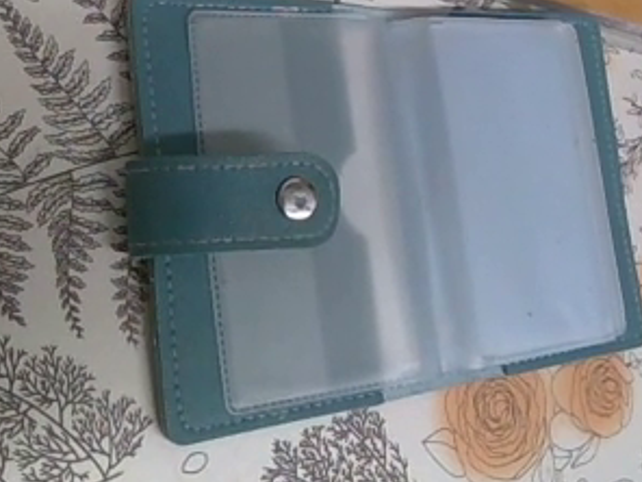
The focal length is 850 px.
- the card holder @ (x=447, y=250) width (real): 10.0 cm
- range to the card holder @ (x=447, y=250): 22.2 cm
